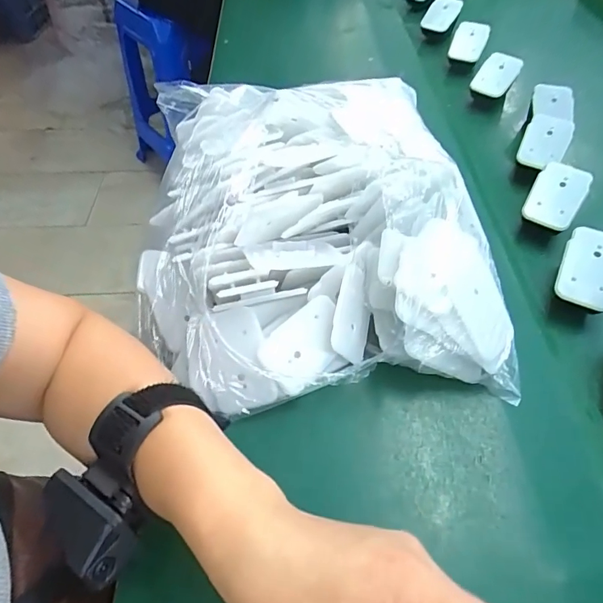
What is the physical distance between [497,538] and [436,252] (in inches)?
7.02

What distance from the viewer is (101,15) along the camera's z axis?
1.536 m

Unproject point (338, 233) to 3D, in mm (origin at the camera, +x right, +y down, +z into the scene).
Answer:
(29, -53, 344)

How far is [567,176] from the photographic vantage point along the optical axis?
1.278 ft

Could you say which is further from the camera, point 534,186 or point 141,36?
point 141,36

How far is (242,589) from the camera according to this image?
17.5 centimetres

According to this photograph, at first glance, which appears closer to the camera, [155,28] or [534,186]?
[534,186]

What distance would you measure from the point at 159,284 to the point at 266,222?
10.4 cm

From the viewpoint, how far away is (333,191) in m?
0.324

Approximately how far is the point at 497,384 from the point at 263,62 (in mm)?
976

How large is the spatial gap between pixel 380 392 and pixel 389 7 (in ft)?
1.968

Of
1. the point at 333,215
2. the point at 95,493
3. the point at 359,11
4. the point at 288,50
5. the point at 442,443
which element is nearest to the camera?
the point at 95,493

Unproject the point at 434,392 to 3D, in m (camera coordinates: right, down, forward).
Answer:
(0.096, 0.065, 0.319)

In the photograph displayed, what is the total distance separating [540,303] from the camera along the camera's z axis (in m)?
0.372

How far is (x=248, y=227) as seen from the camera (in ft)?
1.025

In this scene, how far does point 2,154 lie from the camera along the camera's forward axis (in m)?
1.490

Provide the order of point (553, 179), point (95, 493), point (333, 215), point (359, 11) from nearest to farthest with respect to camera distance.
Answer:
point (95, 493) < point (333, 215) < point (553, 179) < point (359, 11)

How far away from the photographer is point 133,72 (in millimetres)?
1377

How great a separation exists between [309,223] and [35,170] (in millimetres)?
1479

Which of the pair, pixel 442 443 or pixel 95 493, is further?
pixel 442 443

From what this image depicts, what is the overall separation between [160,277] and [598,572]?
1.128 ft

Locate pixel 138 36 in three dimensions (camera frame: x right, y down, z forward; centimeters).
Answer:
(-43.7, -71.0, 118.3)

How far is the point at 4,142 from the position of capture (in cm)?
149.5
